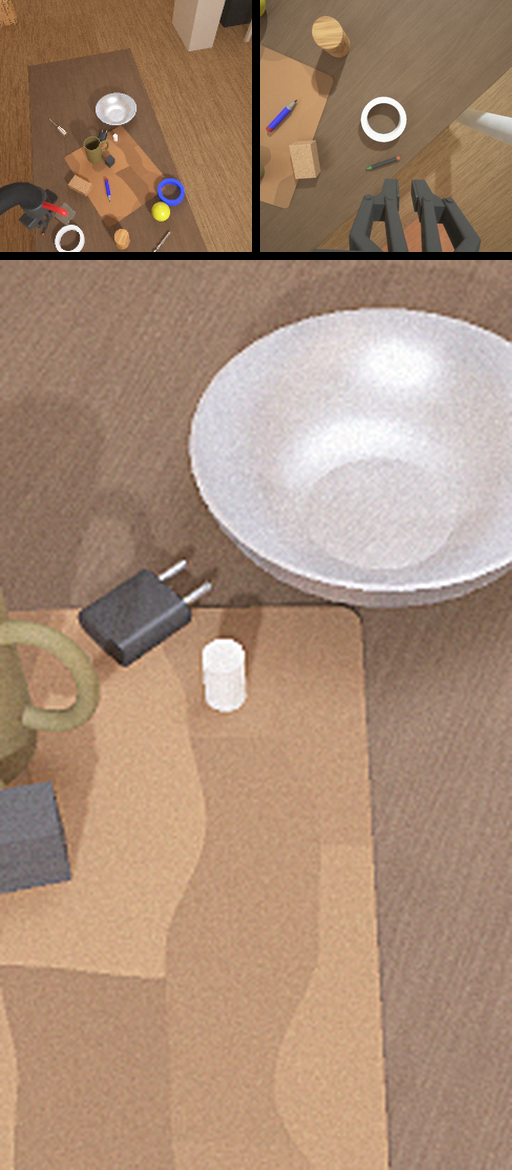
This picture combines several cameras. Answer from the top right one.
### Figure out whether the pen at x=384, y=163 lies left or right of the hand. Answer in JSON.
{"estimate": "left"}

### Figure out whether the box at x=305, y=159 lies left or right of the hand. Answer in JSON.
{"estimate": "left"}

### Figure out whether the cylinder at x=331, y=36 lies left or right of the hand. Answer in JSON.
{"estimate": "left"}

### Figure out whether the roll of tape at x=389, y=135 lies left or right of the hand. Answer in JSON.
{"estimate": "left"}

### Figure out whether the marker at x=280, y=117 lies left or right of the hand. Answer in JSON.
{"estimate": "left"}

### In the end effector's frame, what's the up/down move from the current aim to the marker at x=280, y=117? In cm, please. Answer in JSON. Count down as positive.
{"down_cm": -1.9}

### Up or down, going by the wrist camera, to point the end effector at the cylinder at x=331, y=36? Answer in JSON.
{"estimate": "up"}

